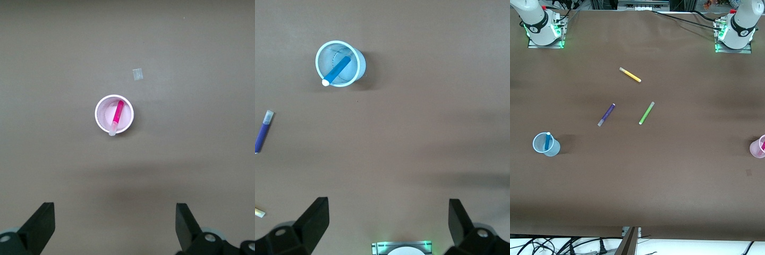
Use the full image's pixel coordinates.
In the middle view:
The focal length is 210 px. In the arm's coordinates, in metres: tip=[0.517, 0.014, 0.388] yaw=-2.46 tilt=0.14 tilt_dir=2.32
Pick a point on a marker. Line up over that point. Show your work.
Marker: at (338, 69)
Going straight down, the gripper lands at: (397, 112)
Error right in the image ~ -0.123 m
Error up in the image ~ 0.110 m
Image right, in the arm's axes = (cos(yaw), sin(yaw)) = (cos(-2.46), sin(-2.46)) = (-0.777, -0.630)
Image up, in the arm's axes = (-sin(yaw), cos(yaw)) = (0.630, -0.777)
Move = error right * image right + error up * image up = -0.123 * (-0.777, -0.630) + 0.110 * (0.630, -0.777) = (0.165, -0.008) m
Target = tip + move = (0.517, 0.014) + (0.165, -0.008) = (0.682, 0.006) m
Distance to move = sqrt(0.165**2 + (-0.008)**2) = 0.165 m
Lined up before the move (within 0.02 m)? 0.165 >= 0.02, so no
